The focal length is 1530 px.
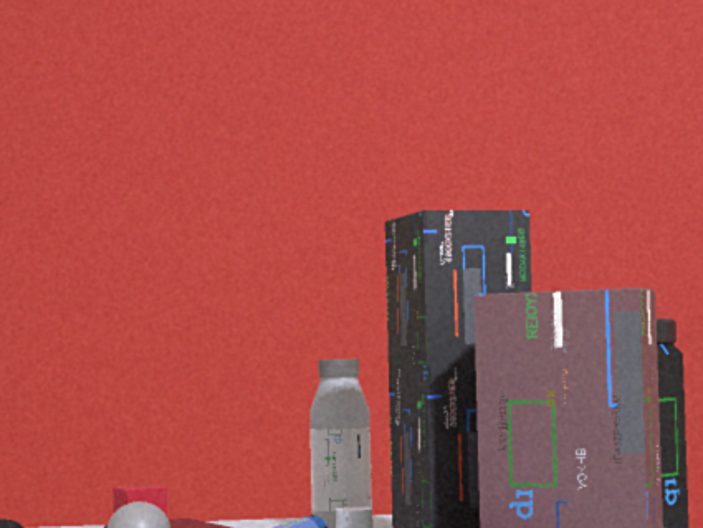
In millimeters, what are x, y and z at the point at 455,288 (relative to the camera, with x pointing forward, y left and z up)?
(884, -60, -14)

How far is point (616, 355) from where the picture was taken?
0.783m

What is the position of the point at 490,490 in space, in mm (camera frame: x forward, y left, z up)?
(808, -74, -120)

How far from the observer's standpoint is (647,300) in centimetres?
79.5

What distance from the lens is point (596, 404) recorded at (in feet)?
2.581

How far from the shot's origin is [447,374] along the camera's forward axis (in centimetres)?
88.0

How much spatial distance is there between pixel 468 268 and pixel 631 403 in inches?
5.85

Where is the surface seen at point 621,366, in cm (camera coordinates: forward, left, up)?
(78.2, -13.9, -5.3)

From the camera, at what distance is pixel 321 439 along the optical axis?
3.637 feet

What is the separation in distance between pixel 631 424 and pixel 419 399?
15.3 centimetres

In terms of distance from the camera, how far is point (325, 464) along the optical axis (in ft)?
3.629

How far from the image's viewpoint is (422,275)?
88.3cm

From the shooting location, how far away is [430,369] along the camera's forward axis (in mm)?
877

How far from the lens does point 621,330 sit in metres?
0.783
